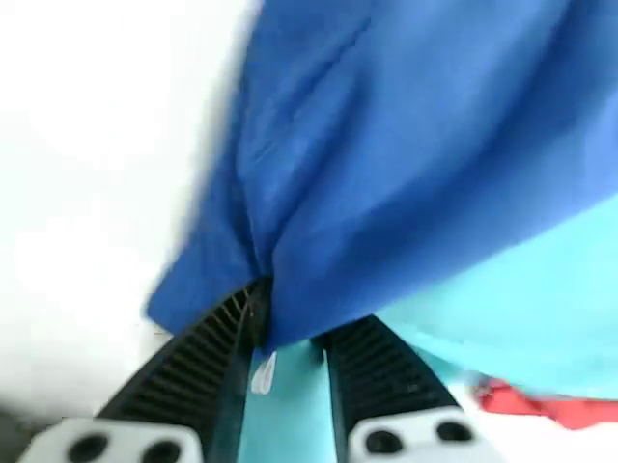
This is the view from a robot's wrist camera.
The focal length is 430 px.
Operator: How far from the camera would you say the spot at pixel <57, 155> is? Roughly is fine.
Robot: 19 cm
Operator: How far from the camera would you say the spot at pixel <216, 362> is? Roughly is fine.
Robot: 10 cm
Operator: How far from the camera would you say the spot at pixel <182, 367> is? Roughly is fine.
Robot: 9 cm
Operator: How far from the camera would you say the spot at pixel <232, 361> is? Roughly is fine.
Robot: 10 cm
